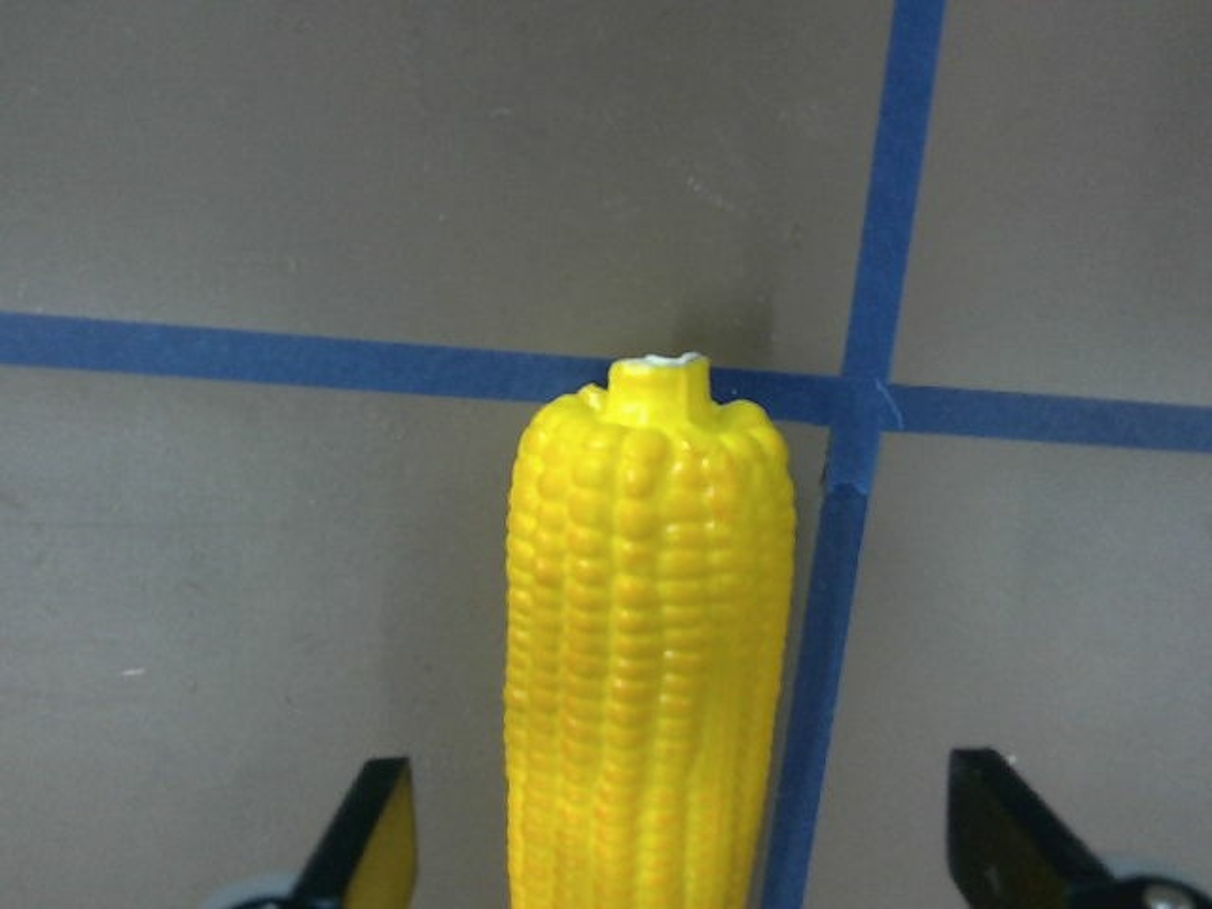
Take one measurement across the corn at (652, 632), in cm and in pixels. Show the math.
Physical size: about 4.7 cm
Edges: (507, 629), (784, 635)
Size in pixels = sqrt((784 - 507)^2 + (635 - 629)^2) = 277 px
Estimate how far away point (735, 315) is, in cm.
17.2
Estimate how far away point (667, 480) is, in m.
0.135
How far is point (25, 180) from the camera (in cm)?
15.8
